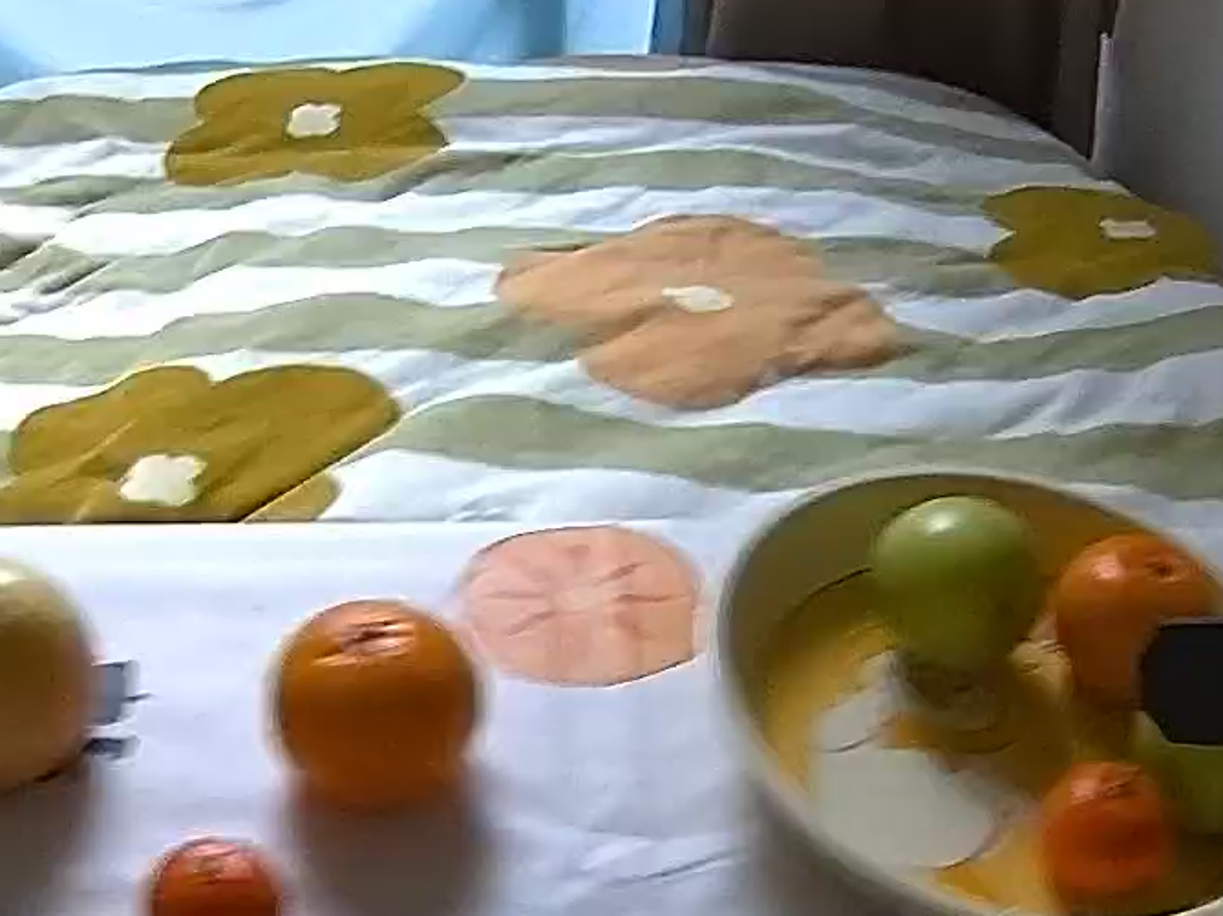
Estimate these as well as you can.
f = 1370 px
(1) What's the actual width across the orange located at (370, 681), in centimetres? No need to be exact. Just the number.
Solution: 5
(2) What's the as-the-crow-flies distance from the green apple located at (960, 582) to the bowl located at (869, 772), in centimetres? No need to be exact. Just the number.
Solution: 6
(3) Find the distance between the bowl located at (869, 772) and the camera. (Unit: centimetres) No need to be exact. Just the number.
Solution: 38
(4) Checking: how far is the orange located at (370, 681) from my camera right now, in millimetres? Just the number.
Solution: 362
